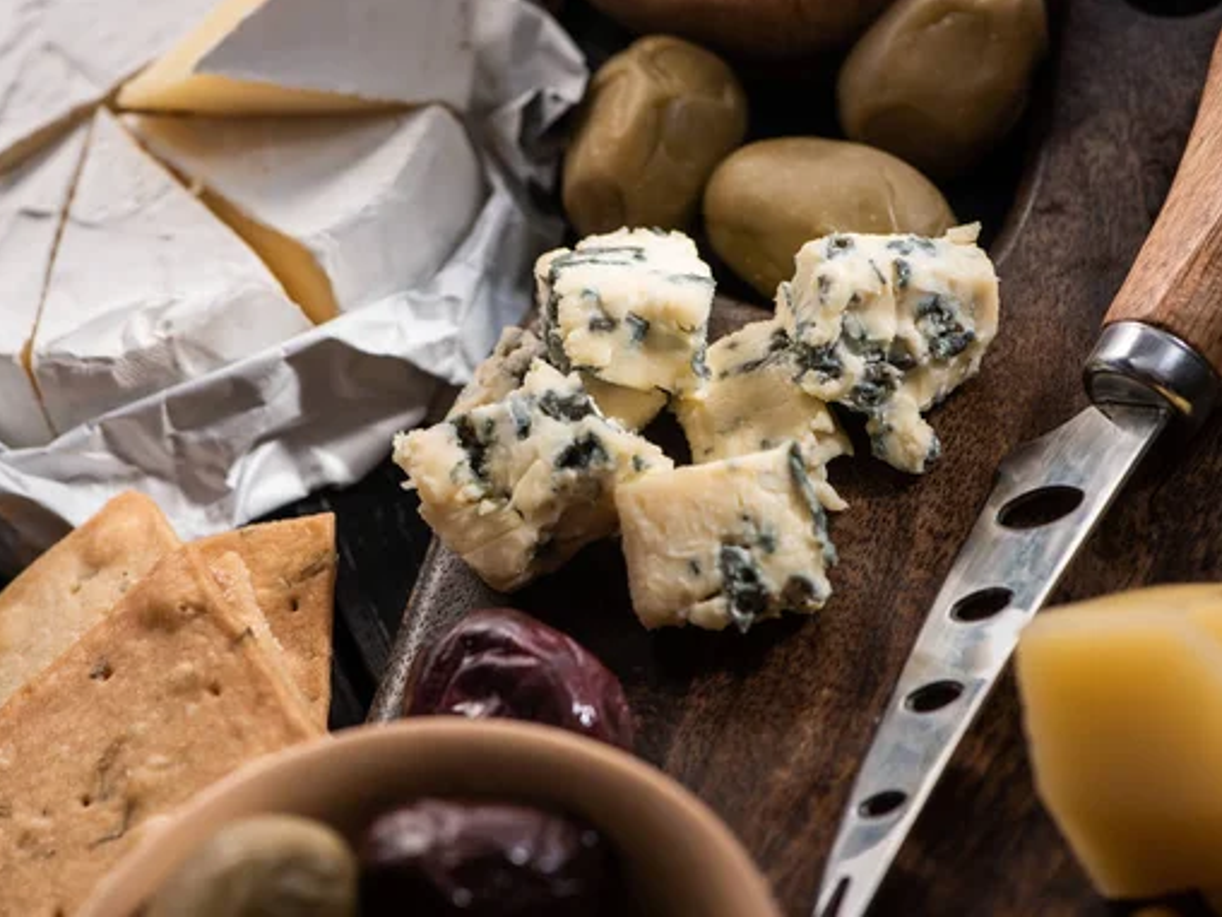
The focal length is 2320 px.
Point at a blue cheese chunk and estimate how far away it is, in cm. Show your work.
Pixel: (525, 477)
Edge pixels: (422, 506), (650, 444)
Size in the image = sqrt((650 - 422)^2 + (506 - 444)^2) = 236 px
Physical size: about 2.8 cm
Distance = focal length * physical size / size in the image = 2320 * 2.8 / 236 = 27.5 cm
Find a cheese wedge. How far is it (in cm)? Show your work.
Pixel: (333, 193)
Edge pixels: (126, 121), (472, 217)
Size in the image = sqrt((472 - 126)^2 + (217 - 121)^2) = 359 px
Physical size: about 5.2 cm
Distance = focal length * physical size / size in the image = 2320 * 5.2 / 359 = 33.6 cm
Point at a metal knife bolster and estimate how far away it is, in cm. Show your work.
Pixel: (1151, 374)
Edge pixels: (1093, 352), (1220, 398)
Size in the image = sqrt((1220 - 1093)^2 + (398 - 352)^2) = 135 px
Physical size: about 1.6 cm
Distance = focal length * physical size / size in the image = 2320 * 1.6 / 135 = 27.5 cm
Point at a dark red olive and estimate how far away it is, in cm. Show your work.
Pixel: (520, 677)
Edge pixels: (419, 658), (629, 706)
Size in the image = sqrt((629 - 419)^2 + (706 - 658)^2) = 215 px
Physical size: about 2.4 cm
Distance = focal length * physical size / size in the image = 2320 * 2.4 / 215 = 25.9 cm
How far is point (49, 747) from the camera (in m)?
0.27
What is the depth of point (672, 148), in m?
0.33
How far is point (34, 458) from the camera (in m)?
0.33
